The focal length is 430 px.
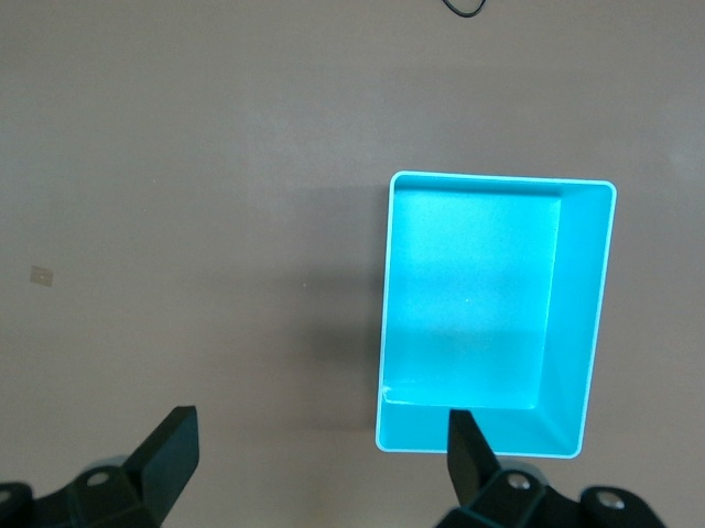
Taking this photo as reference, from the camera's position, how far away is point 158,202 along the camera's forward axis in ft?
1.80

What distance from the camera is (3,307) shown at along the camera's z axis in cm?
56.9

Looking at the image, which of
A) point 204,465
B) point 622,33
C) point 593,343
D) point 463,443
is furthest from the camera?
point 204,465

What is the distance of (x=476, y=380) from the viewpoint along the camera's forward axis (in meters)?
0.58

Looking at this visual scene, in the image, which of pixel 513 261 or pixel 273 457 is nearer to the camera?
pixel 513 261

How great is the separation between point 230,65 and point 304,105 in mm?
103

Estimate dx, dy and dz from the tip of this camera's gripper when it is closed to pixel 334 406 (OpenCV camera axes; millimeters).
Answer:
(-18, 134, 421)

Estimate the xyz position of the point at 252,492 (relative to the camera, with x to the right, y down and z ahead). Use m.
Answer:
(-0.146, 0.324, 0.605)

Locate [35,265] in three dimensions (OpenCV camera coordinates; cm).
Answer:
(-42.5, 0.0, 56.1)

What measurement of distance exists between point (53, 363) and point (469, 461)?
648 mm

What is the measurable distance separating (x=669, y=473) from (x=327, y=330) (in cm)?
52.3

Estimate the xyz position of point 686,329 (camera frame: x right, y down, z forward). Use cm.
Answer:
(44.4, 8.6, 56.6)

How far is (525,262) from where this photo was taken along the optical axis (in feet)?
1.82

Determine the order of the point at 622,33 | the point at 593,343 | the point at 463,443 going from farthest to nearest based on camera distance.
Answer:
1. the point at 622,33
2. the point at 593,343
3. the point at 463,443

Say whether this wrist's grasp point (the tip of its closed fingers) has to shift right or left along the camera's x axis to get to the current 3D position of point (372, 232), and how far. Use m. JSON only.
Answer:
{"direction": "right", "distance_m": 0.033}

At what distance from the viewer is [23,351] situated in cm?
57.8

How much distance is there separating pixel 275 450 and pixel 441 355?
0.27 metres

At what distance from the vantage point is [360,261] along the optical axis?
55.7 centimetres

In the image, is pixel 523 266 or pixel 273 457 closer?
pixel 523 266

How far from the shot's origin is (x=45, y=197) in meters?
0.55

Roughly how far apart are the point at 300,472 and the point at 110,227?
0.42 metres

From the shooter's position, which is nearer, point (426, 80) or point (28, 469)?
point (426, 80)

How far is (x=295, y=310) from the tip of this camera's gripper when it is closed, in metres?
0.41

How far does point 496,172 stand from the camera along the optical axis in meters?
0.54

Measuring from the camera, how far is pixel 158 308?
0.57 m

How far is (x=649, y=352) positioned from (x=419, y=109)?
0.45 meters

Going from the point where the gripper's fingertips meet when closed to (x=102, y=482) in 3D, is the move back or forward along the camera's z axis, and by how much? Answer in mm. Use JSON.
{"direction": "back", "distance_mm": 59}
